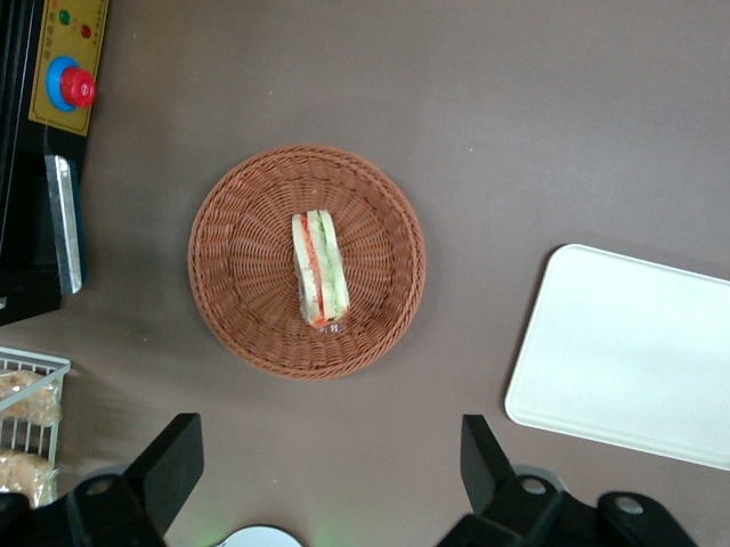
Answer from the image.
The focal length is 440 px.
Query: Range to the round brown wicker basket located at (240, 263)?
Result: 58.9 cm.
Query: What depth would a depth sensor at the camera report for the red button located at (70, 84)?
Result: 49.1 cm.
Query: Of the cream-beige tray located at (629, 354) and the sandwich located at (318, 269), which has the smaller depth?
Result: The sandwich.
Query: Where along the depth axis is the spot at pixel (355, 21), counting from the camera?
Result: 54.8 cm.
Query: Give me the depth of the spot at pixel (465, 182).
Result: 58.1 cm.
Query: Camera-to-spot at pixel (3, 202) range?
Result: 45.2 cm.
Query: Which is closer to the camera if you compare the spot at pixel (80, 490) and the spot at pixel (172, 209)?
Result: The spot at pixel (80, 490).
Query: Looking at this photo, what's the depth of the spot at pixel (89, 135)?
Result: 57.3 cm.
